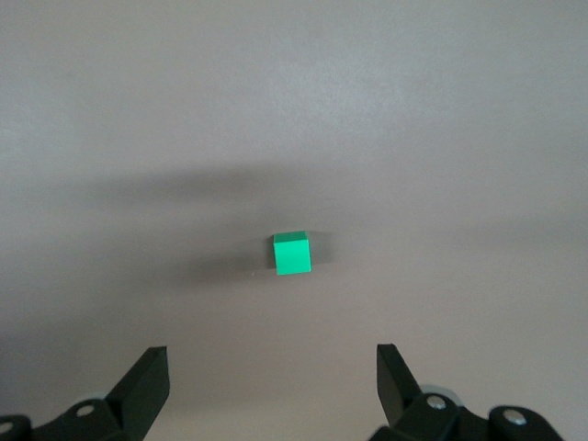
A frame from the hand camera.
Which way and how far, horizontally and vertically, to line the fingers up with the green cube near [292, 254]?
Answer:
right: 0.009 meters and up: 0.003 meters
Robot self-check: advance 0.09 meters in gripper direction; still short of the green cube near [292, 254]? Answer yes or no.
Answer:
yes
